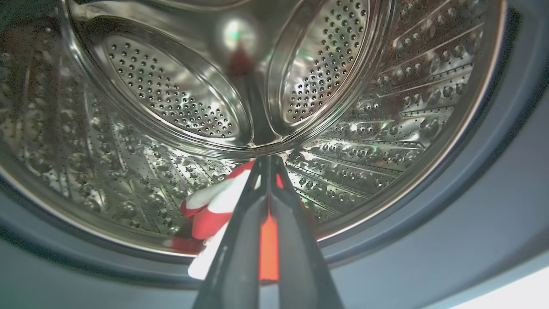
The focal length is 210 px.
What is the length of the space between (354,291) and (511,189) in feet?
0.497

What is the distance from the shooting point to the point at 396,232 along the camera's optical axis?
205 mm

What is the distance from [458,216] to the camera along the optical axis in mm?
161

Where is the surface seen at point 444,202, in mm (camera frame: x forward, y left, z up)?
(174, -143, -45)

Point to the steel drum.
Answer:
(171,98)

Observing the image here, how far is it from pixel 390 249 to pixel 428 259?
3.4cm

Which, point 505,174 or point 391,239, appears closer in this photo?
point 505,174

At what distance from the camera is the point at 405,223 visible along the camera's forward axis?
204 mm

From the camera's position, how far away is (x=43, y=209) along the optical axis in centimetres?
13.2

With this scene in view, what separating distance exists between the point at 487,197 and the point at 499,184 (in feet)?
0.043

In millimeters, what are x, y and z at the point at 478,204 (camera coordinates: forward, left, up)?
(148, -148, -40)

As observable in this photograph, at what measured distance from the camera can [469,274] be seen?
0.477 ft

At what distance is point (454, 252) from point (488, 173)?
64 mm

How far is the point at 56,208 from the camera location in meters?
0.143

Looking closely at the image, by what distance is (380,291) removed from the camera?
7.37 inches

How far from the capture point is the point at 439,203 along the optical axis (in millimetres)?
178
